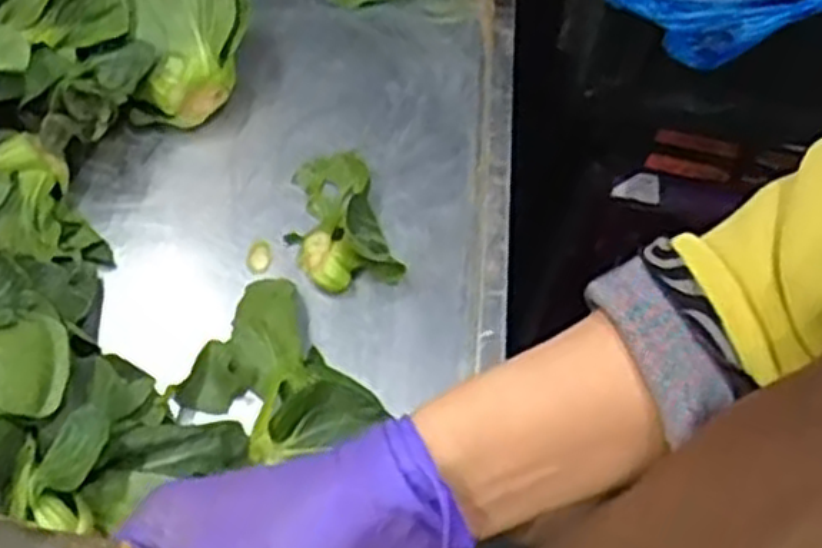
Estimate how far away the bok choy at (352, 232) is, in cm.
67.5
